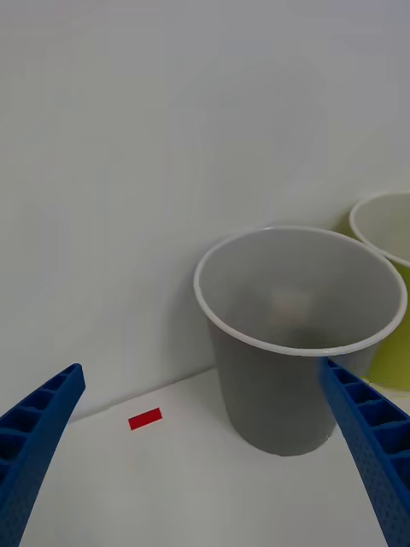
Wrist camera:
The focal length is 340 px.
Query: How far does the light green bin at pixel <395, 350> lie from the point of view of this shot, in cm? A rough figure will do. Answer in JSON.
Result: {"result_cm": 44}
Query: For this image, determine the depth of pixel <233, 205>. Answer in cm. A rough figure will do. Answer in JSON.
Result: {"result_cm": 40}
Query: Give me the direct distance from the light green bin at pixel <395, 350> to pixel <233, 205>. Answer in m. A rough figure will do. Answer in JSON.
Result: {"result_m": 0.28}
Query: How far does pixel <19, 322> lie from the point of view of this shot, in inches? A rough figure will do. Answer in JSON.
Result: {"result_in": 15}
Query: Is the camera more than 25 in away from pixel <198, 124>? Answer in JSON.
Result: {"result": false}
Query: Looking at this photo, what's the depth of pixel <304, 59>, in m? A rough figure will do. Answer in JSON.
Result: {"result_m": 0.35}
